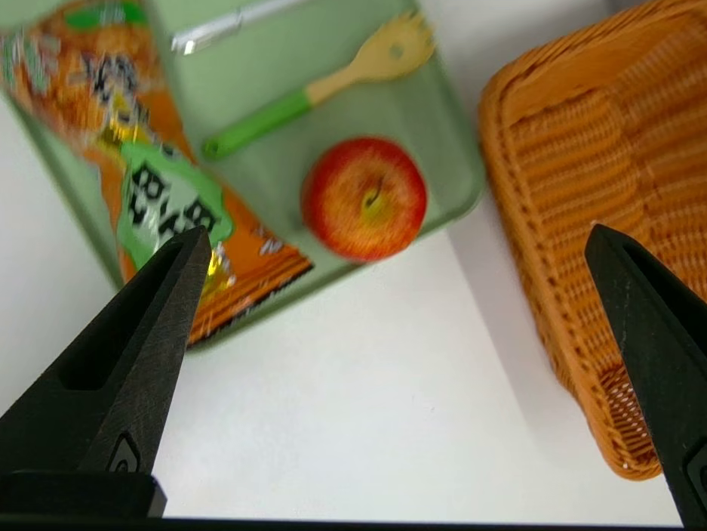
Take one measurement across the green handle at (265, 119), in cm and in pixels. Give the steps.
True span: about 7.7 cm
Opposite edges: (205, 153), (307, 97)
Apparent span = sqrt((307 - 205)^2 + (153 - 97)^2) = 116 px
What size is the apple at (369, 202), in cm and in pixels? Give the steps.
True span: about 7.4 cm
Opposite edges: (322, 155), (410, 243)
Apparent span = sqrt((410 - 322)^2 + (243 - 155)^2) = 124 px
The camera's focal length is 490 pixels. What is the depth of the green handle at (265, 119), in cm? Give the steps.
Depth = focal length * true span / apparent span = 490 * 7.7 / 116 = 32.5 cm
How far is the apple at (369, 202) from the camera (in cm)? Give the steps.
Depth = focal length * true span / apparent span = 490 * 7.4 / 124 = 29.2 cm
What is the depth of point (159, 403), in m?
0.094
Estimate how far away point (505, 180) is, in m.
0.292
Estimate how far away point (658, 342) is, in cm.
9.5
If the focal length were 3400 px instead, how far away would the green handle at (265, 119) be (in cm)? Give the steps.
Depth = focal length * true span / apparent span = 3400 * 7.7 / 116 = 225.7 cm
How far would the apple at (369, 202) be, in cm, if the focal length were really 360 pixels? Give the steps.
Depth = focal length * true span / apparent span = 360 * 7.4 / 124 = 21.5 cm
